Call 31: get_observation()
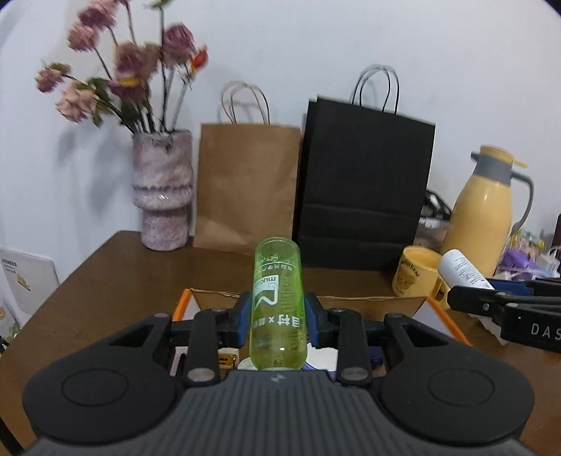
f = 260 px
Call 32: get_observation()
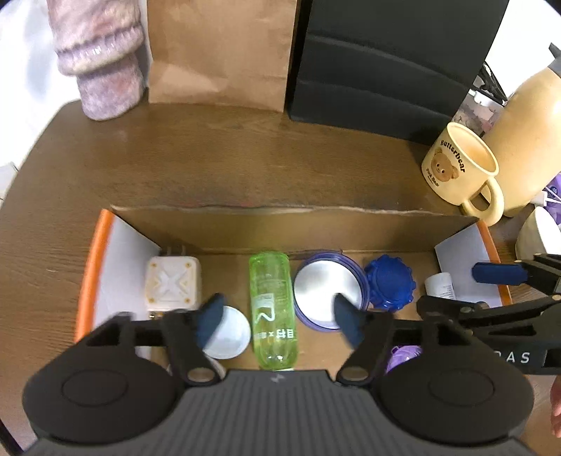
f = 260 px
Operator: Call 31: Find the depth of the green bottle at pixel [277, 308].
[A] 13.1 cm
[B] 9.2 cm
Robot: A
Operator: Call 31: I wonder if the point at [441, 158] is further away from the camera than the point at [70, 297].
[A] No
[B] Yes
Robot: B
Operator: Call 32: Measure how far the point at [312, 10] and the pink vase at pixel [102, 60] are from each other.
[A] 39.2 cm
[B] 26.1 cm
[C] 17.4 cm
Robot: B
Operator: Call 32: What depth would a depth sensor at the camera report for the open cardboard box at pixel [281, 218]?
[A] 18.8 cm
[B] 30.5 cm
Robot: A
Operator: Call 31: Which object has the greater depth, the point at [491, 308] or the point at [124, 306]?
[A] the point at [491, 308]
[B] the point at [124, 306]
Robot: B
